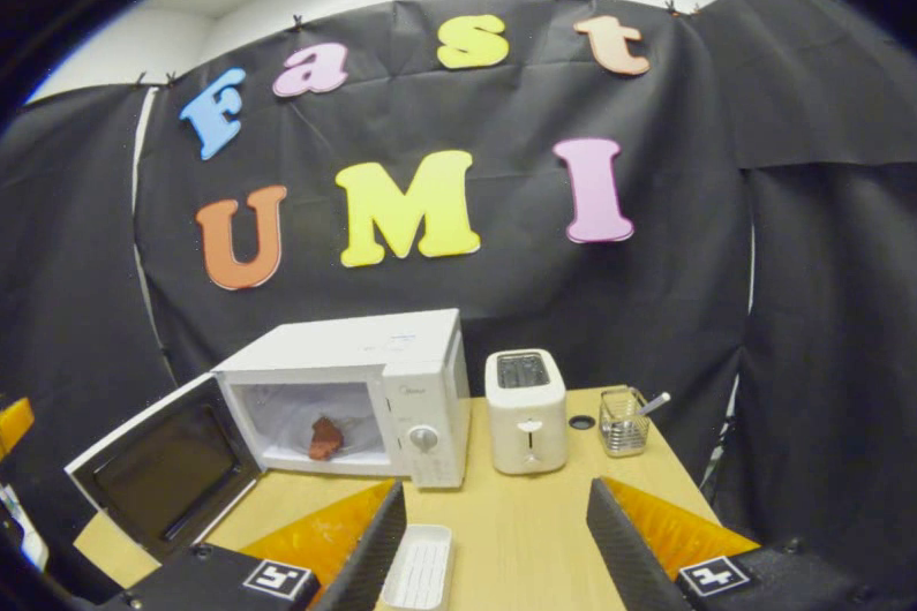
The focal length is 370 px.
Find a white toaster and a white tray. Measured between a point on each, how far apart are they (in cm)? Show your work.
White toaster: pixel (520, 376), depth ≈ 60.1 cm
White tray: pixel (418, 578), depth ≈ 35.6 cm
Gap across the image ≈ 29.9 cm
Depth gap = 60.1 − 35.6 = 24.5 cm
Total distance = √(gap across the image² + depth gap²) = √(29.9² + 24.5²) = 38.7 cm
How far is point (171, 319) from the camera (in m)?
0.88
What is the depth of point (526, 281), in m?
0.86
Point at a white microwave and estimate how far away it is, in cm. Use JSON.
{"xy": [367, 372], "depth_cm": 48.3}
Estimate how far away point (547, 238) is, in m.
0.83
